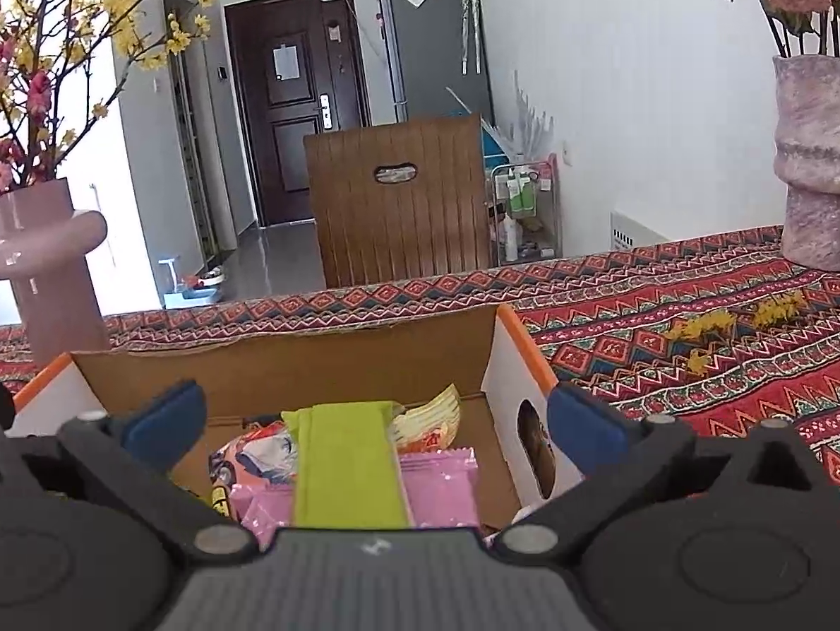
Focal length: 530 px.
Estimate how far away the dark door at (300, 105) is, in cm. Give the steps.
Physical span ≈ 113.4 cm
Edges: (243, 114), (365, 96)
Span in the image = √((365 − 243)² + (114 − 96)²) = 123 px
Depth = focal length × physical span ÷ span in the image = 530 × 113.4 ÷ 123 = 488.6 cm
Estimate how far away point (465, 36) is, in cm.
278.9
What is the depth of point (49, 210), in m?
0.43
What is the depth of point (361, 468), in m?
0.17
